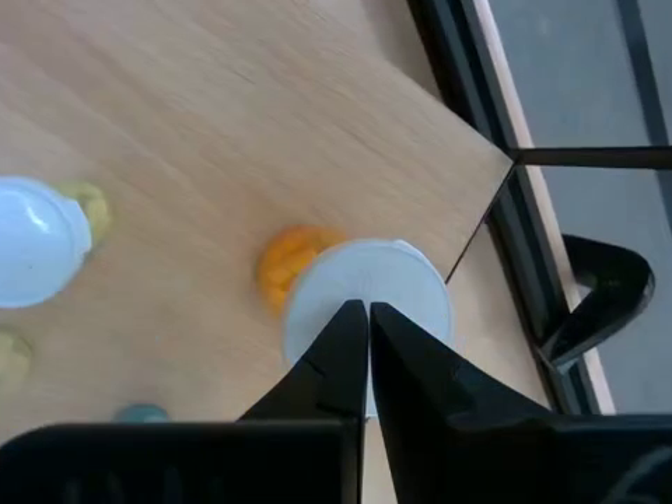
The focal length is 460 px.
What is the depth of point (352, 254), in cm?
10.9
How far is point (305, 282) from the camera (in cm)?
10.7
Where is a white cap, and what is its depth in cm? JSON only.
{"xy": [9, 237], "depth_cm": 8.8}
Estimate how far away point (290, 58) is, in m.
0.16
